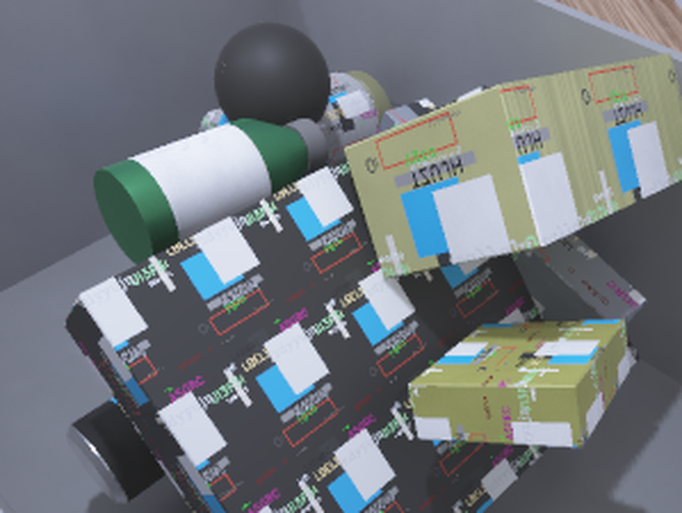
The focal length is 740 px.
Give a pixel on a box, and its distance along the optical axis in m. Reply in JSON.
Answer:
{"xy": [523, 384], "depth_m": 0.286}

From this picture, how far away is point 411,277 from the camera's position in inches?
15.03

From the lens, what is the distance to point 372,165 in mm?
357

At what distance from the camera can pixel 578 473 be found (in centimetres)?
45.9

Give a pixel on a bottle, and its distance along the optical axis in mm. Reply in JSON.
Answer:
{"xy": [204, 181], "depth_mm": 378}

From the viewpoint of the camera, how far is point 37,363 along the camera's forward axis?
550 mm

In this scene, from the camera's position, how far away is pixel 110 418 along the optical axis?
0.40m

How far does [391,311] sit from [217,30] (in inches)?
14.01

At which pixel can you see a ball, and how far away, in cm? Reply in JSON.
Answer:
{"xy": [272, 76], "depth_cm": 44.5}

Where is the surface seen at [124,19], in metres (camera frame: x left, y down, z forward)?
(0.153, -0.167, 0.575)

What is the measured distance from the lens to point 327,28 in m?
0.62

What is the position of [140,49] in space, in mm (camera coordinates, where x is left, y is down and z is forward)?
(147, -152, 594)

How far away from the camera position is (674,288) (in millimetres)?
474

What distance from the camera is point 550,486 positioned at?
0.45 meters
